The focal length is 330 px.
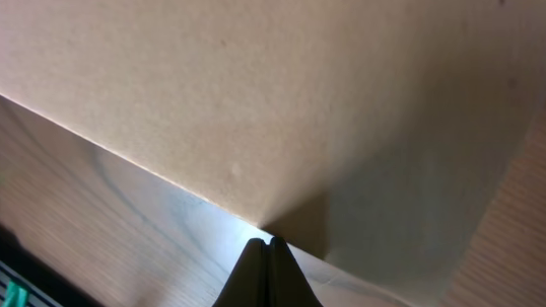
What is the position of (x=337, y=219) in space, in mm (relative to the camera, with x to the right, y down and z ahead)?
(17, 17, 86)

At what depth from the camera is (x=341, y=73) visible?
8.3 cm

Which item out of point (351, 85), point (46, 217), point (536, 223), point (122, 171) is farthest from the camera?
point (46, 217)

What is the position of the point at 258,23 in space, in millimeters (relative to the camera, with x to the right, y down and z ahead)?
(-4, -33, 84)

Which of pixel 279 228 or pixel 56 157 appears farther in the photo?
pixel 56 157

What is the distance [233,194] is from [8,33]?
0.080 meters

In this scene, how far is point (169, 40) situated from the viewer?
0.280ft

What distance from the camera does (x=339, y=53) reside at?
8.3 centimetres

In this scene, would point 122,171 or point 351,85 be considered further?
point 122,171

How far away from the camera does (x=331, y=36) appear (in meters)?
0.083

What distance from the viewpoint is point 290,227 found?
0.087 metres

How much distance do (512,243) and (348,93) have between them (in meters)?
0.201

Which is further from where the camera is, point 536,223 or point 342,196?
point 536,223

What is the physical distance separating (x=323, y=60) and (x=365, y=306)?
0.756ft

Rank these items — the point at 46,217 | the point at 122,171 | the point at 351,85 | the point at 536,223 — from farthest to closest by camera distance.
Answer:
1. the point at 46,217
2. the point at 122,171
3. the point at 536,223
4. the point at 351,85

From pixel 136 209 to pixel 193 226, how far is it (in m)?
0.055

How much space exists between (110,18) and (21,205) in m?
0.330

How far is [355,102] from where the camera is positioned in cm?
8.4

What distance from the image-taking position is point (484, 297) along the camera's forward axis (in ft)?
0.756

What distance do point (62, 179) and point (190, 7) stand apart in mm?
284

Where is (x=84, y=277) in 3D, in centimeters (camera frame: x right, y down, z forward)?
(-19.3, 12.7, 33.2)

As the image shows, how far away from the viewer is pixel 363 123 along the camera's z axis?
0.084 meters

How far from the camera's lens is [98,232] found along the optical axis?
0.308m
